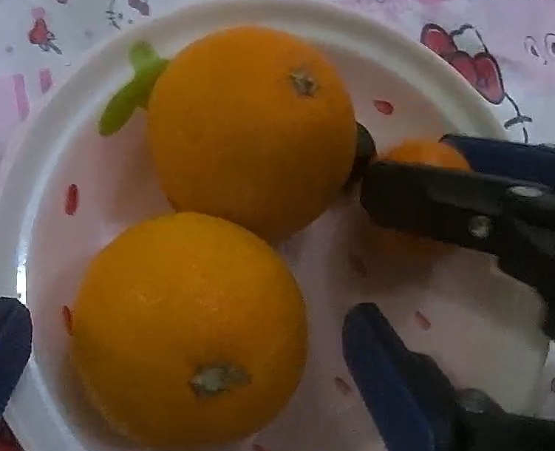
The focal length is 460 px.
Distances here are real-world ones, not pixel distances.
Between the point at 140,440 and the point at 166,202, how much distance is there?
0.076 m

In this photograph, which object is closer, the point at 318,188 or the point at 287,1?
the point at 318,188

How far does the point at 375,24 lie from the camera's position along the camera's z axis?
0.163 m

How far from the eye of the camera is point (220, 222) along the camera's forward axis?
11.3 cm

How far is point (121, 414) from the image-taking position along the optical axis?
0.096 meters

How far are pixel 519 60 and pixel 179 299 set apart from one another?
206mm

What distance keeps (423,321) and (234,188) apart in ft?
0.318

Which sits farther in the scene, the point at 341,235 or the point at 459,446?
the point at 341,235

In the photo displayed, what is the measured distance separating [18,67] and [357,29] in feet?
0.414

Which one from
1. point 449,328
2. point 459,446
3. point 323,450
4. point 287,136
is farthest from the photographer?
point 449,328

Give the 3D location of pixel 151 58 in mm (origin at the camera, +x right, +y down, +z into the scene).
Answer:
(-40, -54, 137)

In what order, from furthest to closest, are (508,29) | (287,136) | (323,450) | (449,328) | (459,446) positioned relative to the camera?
(508,29), (449,328), (323,450), (287,136), (459,446)

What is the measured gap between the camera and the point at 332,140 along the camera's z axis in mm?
124

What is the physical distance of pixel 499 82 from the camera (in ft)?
0.637

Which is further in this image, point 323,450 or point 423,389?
point 323,450

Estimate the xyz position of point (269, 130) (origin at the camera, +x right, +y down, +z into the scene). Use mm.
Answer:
(-2, -24, 115)

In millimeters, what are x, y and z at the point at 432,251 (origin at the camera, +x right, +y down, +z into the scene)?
(55, 9, 153)

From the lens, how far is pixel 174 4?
0.519ft

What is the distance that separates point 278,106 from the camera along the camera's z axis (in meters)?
0.114

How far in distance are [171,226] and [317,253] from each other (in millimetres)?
69

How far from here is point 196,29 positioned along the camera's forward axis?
0.143m

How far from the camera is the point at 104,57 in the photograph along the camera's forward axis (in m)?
0.128

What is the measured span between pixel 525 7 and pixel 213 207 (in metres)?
0.219
